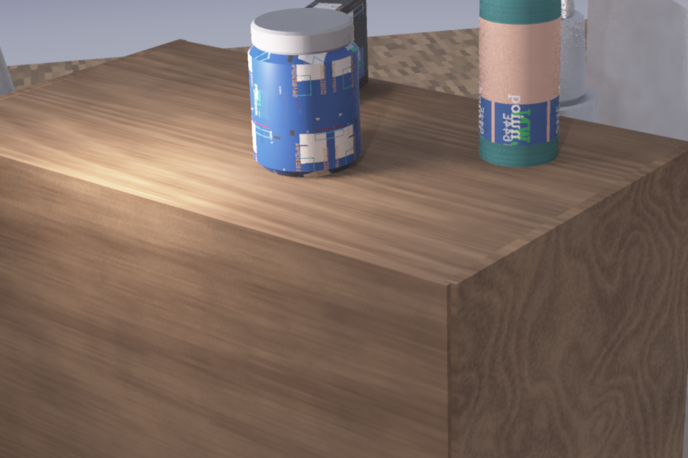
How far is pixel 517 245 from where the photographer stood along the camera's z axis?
0.883 m

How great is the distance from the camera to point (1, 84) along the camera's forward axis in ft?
4.950

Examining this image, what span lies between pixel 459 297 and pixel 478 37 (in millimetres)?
5278

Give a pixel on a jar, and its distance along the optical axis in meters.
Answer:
[304,91], 0.973 meters

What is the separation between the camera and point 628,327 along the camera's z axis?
101.3cm

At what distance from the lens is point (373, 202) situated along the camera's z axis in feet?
3.135

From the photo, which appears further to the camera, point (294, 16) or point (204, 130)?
point (204, 130)

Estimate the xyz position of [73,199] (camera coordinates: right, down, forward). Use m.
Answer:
(-0.180, -0.020, 1.023)

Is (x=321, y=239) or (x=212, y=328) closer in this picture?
(x=321, y=239)

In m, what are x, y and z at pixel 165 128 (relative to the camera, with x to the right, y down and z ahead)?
(-0.128, -0.072, 1.105)

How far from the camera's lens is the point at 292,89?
0.973 metres

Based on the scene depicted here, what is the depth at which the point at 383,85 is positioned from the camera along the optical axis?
118.6 cm

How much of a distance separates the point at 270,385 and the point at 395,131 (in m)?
0.225

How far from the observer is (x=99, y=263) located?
3.370ft

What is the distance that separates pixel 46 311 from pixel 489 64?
357mm

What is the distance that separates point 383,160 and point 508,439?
0.215 metres

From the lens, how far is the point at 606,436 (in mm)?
1022

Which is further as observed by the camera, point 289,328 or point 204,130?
point 204,130
